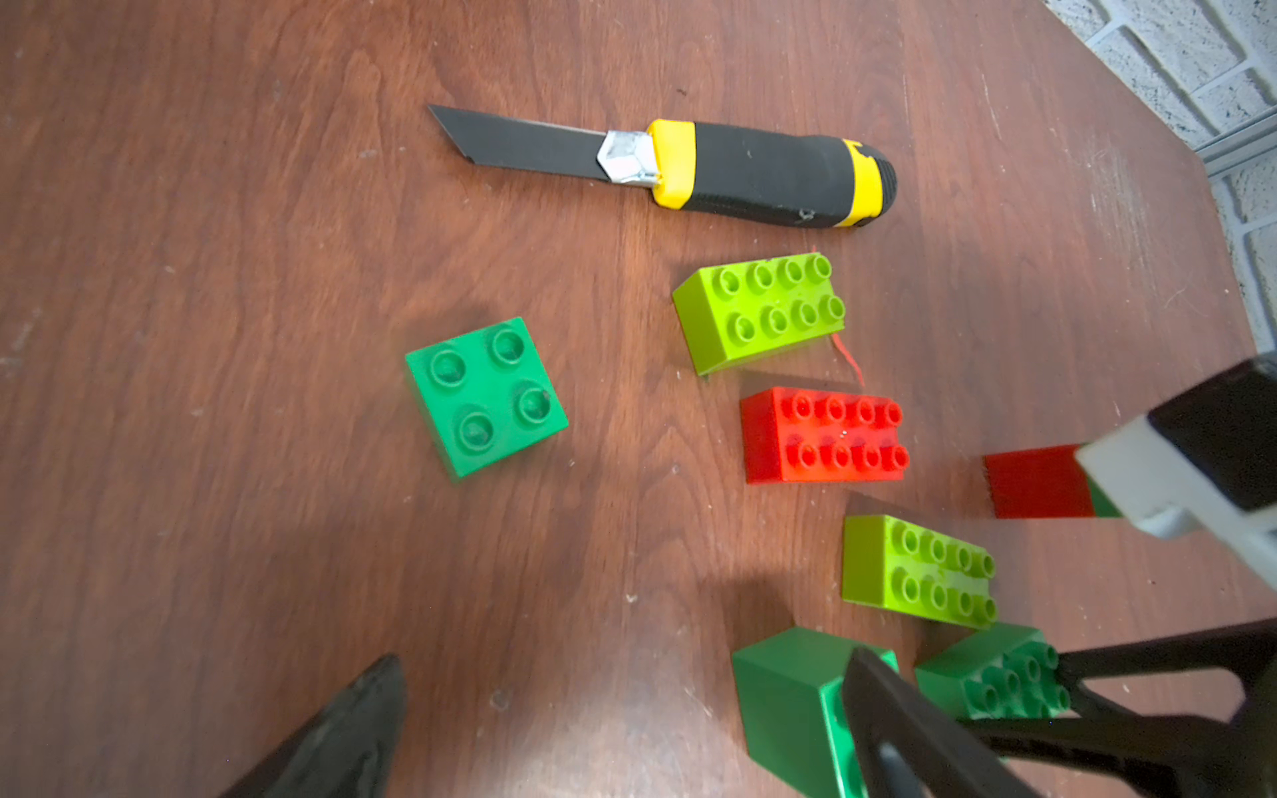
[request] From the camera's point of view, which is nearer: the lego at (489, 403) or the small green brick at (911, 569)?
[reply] the lego
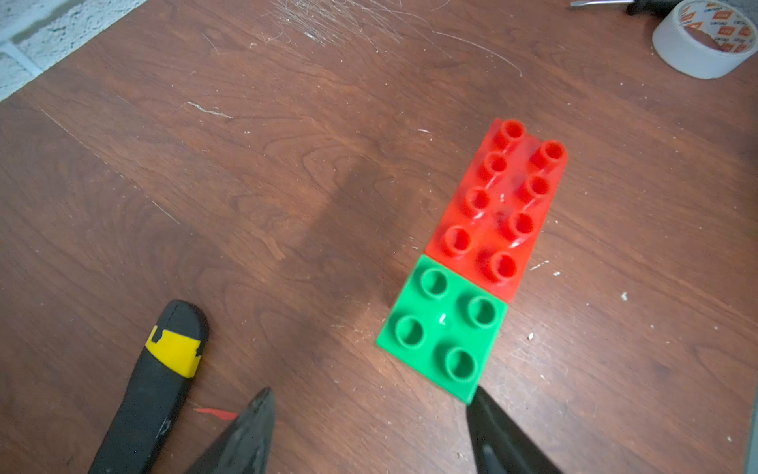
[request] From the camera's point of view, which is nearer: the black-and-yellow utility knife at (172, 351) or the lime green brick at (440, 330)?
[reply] the lime green brick
